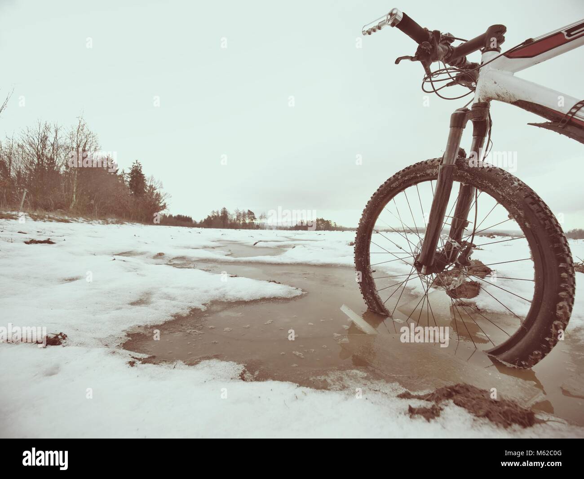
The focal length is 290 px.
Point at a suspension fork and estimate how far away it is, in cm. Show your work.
Position in the image: (447, 189)
Endpoints: (430, 272), (477, 103)
Size in pixels = sqrt((477 - 430)^2 + (272 - 103)^2) = 175 px
True size ≈ 46.7 cm
Distance from the camera = focal length * true size / size in pixels = 290 * 46.7 / 175 = 77.4 cm
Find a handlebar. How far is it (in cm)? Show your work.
Position in the image: (428, 36)
Endpoints: (366, 24), (499, 48)
Size in pixels = sqrt((499 - 366)^2 + (48 - 24)^2) = 135 px
True size ≈ 35.9 cm
Distance from the camera = focal length * true size / size in pixels = 290 * 35.9 / 135 = 77.1 cm
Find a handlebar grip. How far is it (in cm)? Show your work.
Position in the image: (412, 29)
Endpoints: (400, 19), (426, 41)
Size in pixels = sqrt((426 - 400)^2 + (41 - 19)^2) = 34 px
True size ≈ 9.1 cm
Distance from the camera = focal length * true size / size in pixels = 290 * 9.1 / 34 = 77.6 cm
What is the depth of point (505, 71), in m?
0.675
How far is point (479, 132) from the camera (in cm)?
79.2
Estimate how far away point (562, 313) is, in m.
0.549
